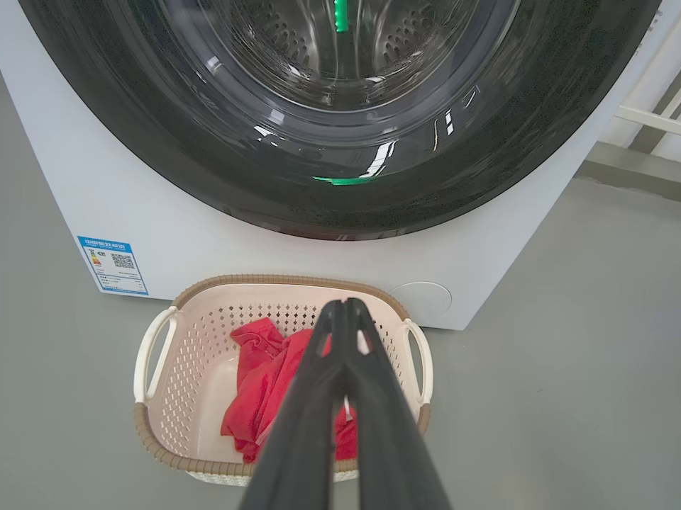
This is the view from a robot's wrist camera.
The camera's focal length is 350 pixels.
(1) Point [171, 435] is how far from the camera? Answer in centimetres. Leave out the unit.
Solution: 34.7
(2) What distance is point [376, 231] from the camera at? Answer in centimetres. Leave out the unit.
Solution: 35.1
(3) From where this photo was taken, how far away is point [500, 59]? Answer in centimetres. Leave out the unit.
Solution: 26.2
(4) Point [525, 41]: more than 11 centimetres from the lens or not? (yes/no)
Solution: Yes
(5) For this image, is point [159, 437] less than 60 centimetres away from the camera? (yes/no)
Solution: Yes
